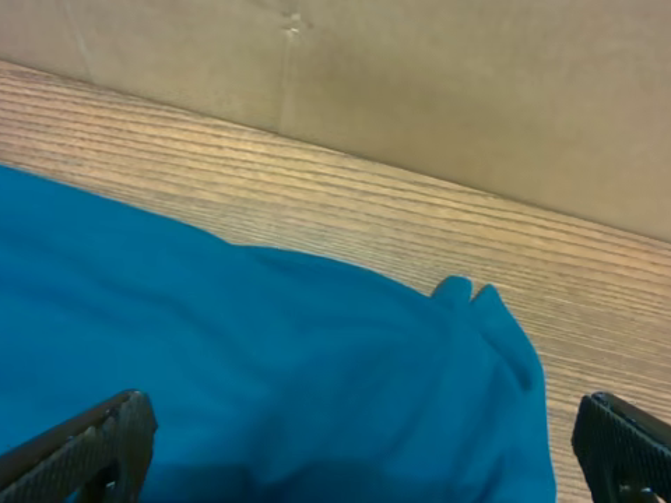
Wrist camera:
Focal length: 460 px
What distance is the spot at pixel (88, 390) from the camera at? 27.2cm
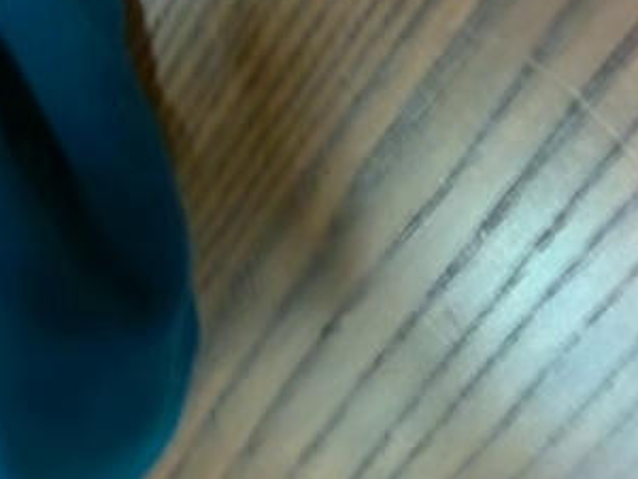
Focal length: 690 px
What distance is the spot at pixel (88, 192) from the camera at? 11.8cm
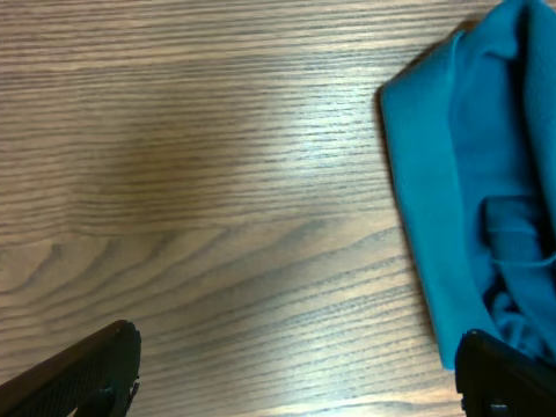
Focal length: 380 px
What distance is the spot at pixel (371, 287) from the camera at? 22.7cm
